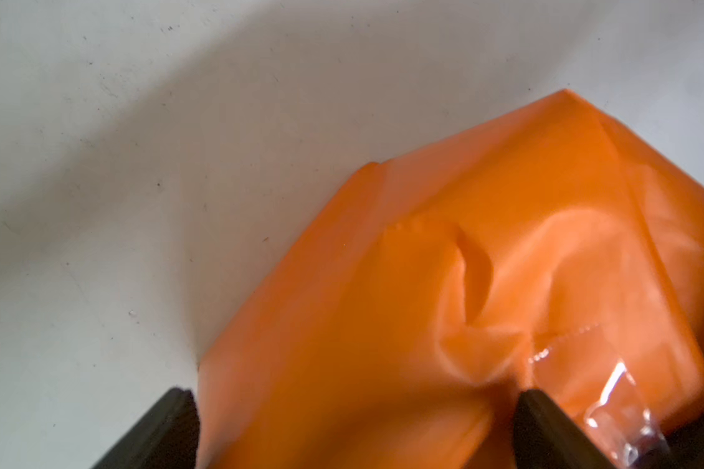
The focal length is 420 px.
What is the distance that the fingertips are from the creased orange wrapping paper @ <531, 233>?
56 millimetres
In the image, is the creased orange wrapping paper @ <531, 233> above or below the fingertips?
above
